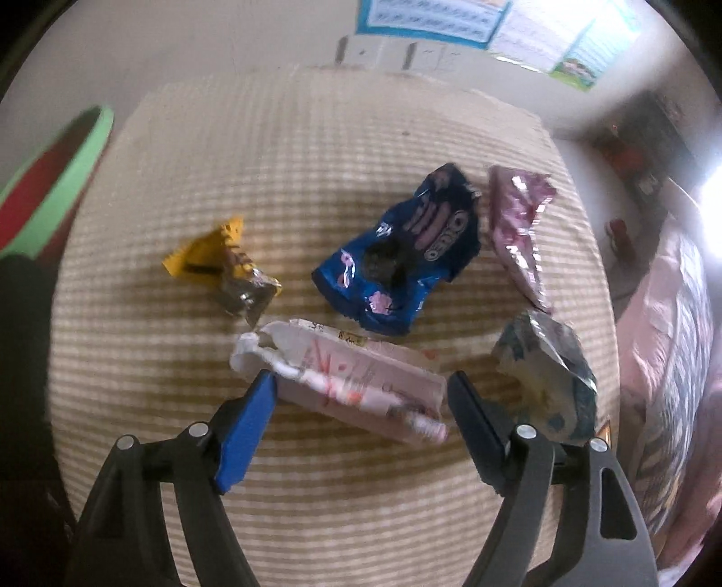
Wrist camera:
1. Any pink foil wrapper in view? True or false?
true
2. What depth does the camera see the checked table seen at column 316, row 135 at? [cm]
18.6 cm
3. The pale crumpled bag seen at column 550, row 365 — depth? [cm]
11.7 cm
